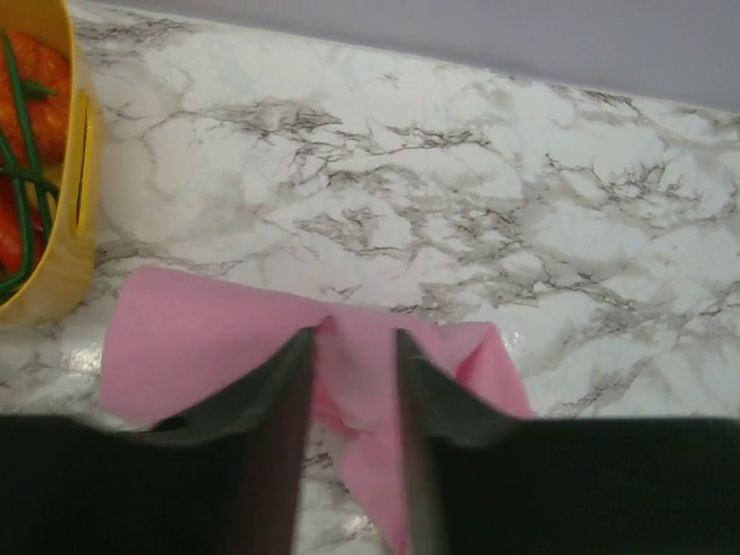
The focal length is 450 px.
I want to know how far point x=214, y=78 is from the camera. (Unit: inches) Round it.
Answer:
14 in
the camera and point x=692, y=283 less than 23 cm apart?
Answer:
no
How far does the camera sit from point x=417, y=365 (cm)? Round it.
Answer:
11 cm
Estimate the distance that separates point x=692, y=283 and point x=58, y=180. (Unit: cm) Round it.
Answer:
57 cm
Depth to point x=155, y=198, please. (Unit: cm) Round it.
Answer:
34 cm
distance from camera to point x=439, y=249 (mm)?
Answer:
396 mm
